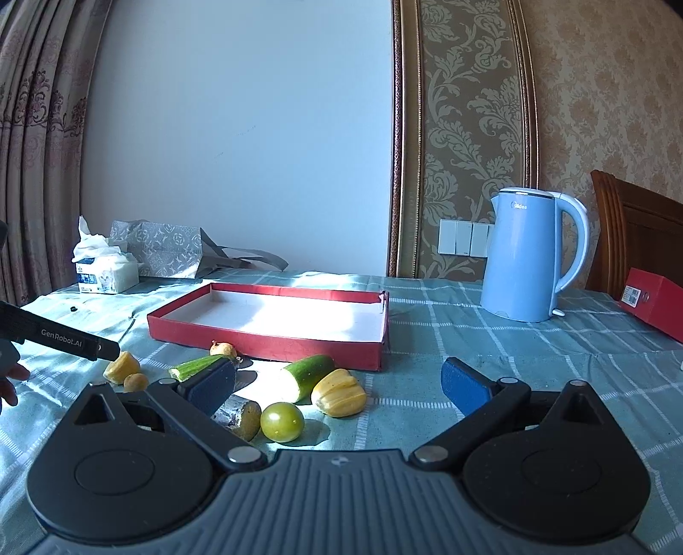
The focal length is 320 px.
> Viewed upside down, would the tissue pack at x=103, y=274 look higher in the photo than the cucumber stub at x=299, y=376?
No.
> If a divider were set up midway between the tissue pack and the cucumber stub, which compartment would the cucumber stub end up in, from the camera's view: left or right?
Right.
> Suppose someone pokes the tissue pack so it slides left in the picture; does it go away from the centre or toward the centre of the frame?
Away from the centre.
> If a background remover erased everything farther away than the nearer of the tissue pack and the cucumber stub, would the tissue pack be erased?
Yes.
